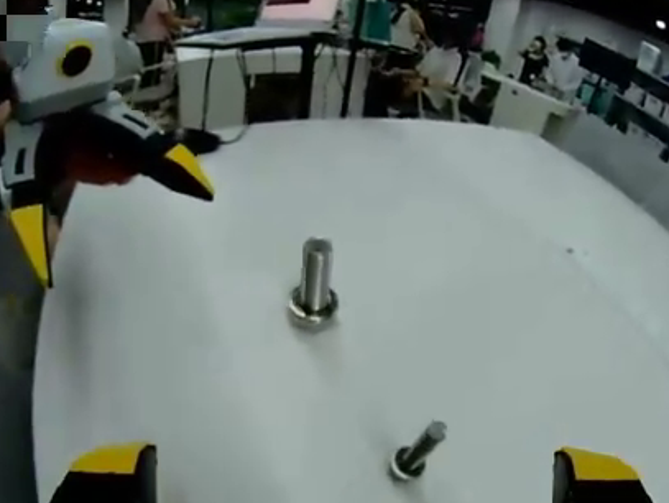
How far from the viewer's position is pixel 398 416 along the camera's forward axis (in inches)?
7.69

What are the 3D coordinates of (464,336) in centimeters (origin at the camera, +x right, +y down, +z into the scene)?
(10.2, 6.4, 25.4)

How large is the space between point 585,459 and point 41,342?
1.114 ft

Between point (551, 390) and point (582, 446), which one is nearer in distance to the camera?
point (582, 446)

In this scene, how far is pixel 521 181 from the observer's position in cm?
55.2

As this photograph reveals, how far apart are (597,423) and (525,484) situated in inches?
3.77

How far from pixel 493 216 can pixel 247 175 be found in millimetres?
321

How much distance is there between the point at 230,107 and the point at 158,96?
874 millimetres

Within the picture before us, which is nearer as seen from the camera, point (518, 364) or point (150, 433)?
point (150, 433)

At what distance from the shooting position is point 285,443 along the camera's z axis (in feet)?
0.573

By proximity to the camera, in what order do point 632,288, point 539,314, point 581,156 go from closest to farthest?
point 539,314 < point 632,288 < point 581,156

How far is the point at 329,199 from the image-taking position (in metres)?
0.397

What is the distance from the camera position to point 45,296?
0.238m

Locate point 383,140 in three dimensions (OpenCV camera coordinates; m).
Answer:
(0.085, -0.197, 0.591)

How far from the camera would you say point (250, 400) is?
19.4 centimetres

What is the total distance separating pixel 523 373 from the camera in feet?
0.748

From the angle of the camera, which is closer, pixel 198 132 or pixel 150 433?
pixel 150 433

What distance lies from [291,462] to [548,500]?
16.6 cm

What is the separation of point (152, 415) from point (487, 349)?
24.4 cm

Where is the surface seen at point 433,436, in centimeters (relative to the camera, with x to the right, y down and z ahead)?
(4.3, 7.9, 13.1)

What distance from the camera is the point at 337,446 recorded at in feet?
0.579

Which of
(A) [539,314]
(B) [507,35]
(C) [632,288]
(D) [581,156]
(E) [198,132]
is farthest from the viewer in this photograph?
(B) [507,35]

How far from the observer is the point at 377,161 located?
19.84 inches
